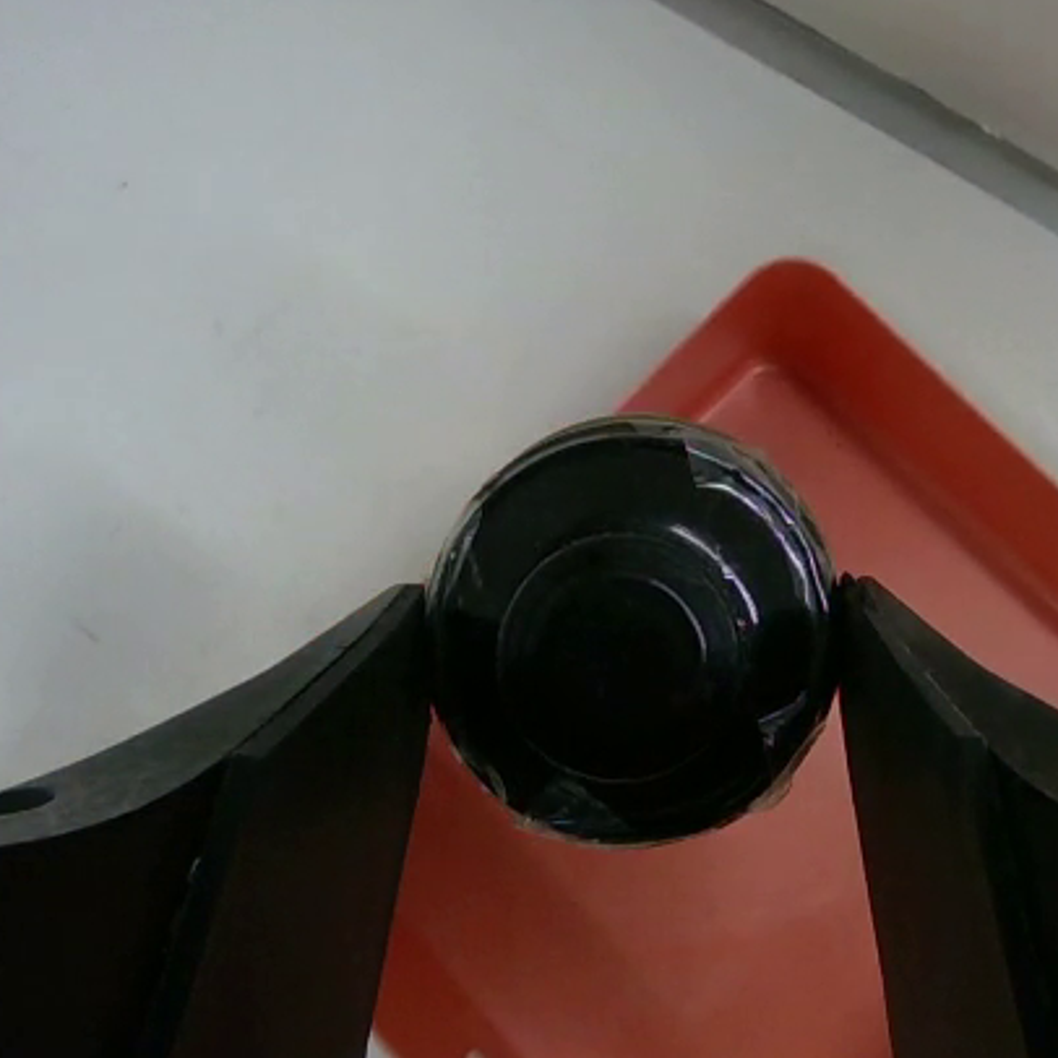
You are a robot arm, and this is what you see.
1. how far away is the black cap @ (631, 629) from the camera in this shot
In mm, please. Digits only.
127
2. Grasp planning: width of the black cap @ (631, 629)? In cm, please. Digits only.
5.2
